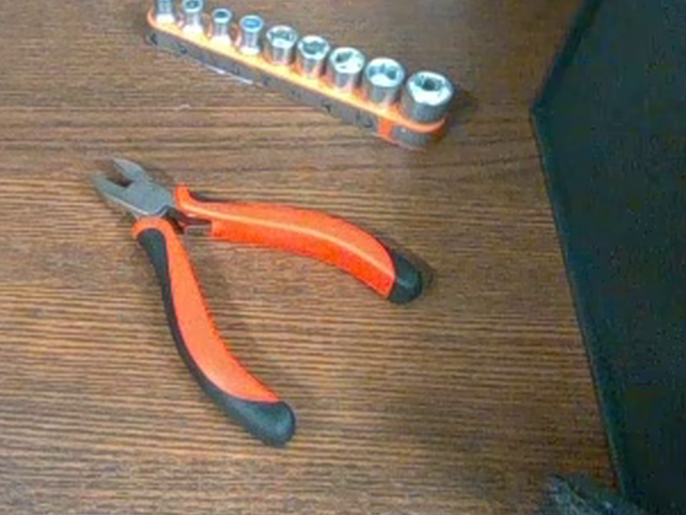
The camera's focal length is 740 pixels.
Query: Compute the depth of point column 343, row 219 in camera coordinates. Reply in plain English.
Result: Somewhere near 25.2cm.
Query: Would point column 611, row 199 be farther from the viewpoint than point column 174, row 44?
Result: No.
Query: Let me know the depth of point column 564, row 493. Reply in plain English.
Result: It's roughly 9.7cm from the lens.
